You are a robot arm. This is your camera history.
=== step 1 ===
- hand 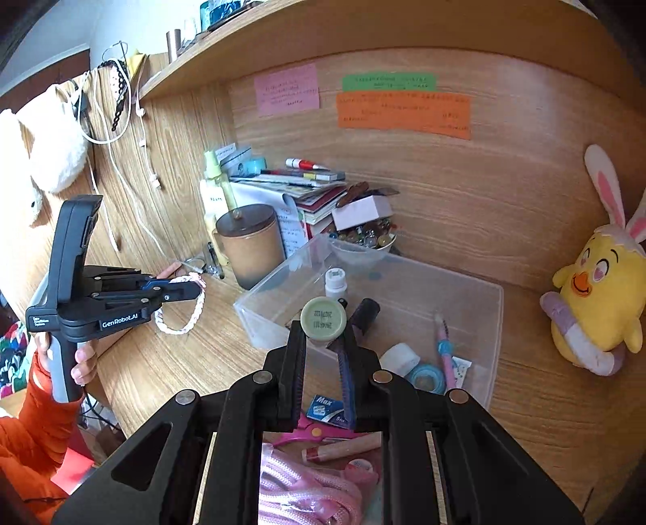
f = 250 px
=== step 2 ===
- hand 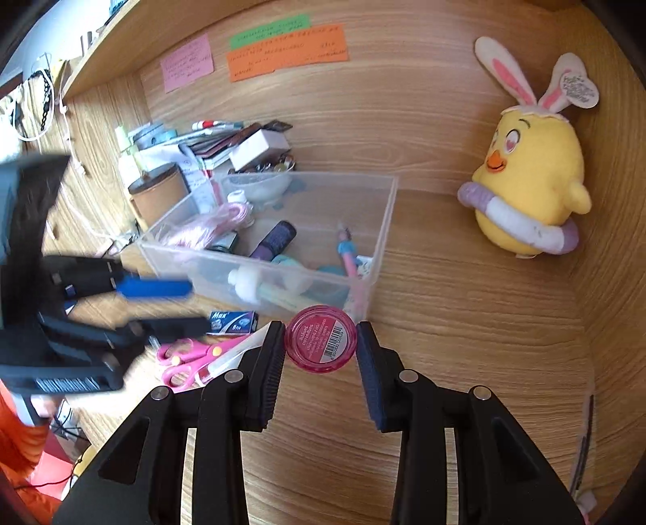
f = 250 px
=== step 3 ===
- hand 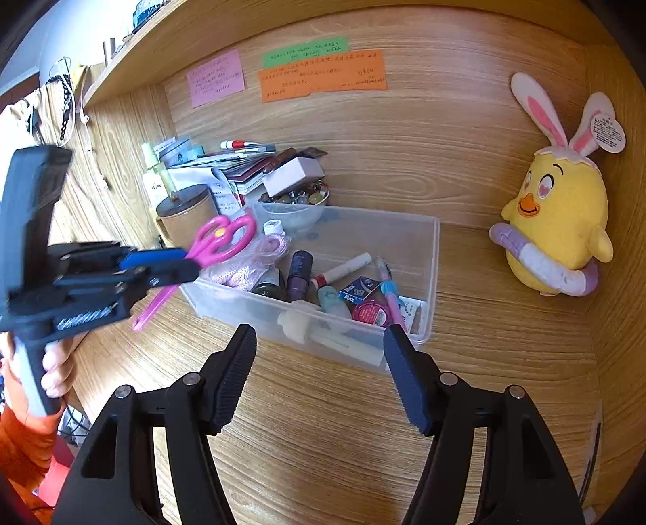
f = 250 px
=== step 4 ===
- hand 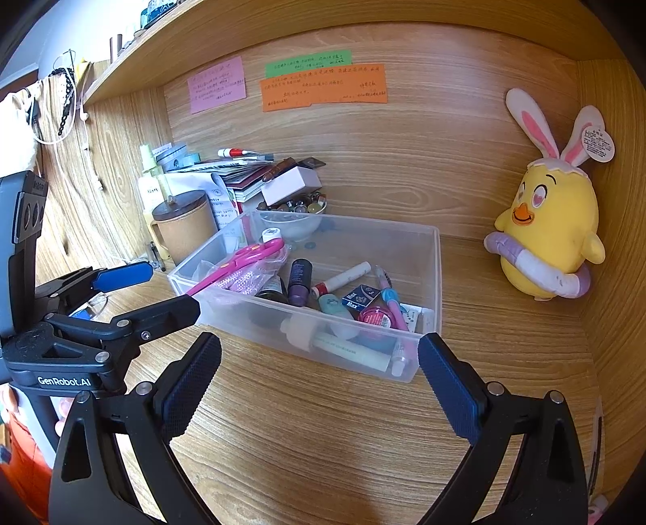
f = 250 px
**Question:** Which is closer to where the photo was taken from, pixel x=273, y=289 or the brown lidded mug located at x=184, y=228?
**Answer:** pixel x=273, y=289

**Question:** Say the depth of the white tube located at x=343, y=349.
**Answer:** 19.1cm

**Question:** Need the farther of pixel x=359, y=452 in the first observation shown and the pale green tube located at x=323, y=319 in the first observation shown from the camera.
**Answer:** pixel x=359, y=452 in the first observation shown

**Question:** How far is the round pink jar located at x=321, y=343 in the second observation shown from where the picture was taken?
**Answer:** 11.7cm

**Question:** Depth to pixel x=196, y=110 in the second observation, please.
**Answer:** 38.2cm

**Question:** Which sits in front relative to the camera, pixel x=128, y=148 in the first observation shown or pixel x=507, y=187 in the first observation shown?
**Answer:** pixel x=507, y=187 in the first observation shown

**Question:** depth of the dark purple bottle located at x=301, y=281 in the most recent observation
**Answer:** 27.9cm

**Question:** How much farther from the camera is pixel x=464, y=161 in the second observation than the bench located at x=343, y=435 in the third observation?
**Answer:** 13.5cm

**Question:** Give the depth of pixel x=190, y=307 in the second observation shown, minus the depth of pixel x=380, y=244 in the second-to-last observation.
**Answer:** -5.2cm

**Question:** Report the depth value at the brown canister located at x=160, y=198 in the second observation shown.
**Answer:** 30.1cm

